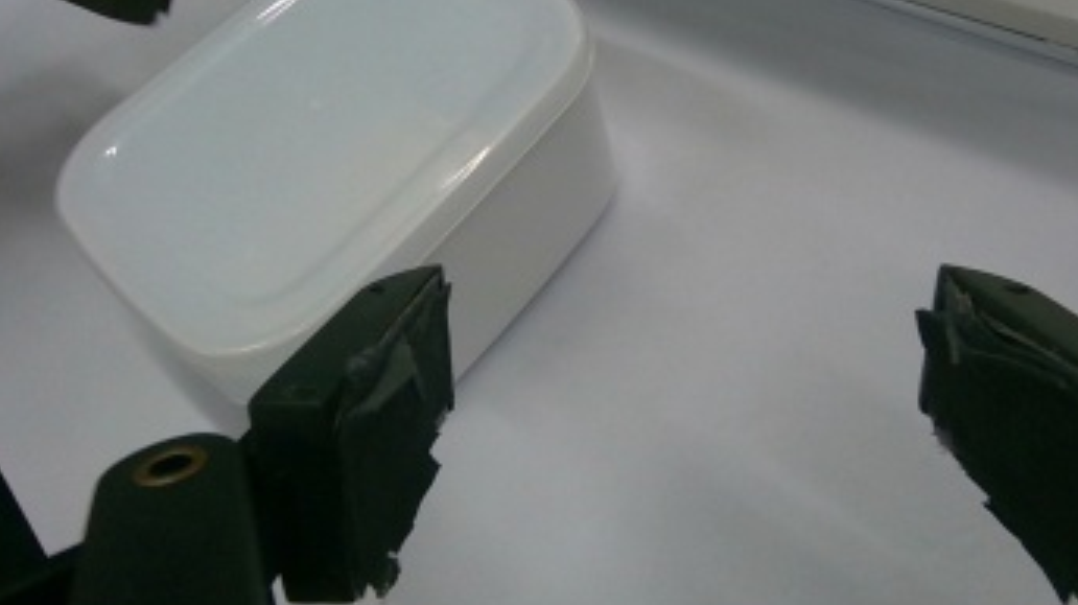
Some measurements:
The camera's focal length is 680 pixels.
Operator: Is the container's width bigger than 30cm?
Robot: No.
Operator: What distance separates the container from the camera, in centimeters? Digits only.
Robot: 16.3
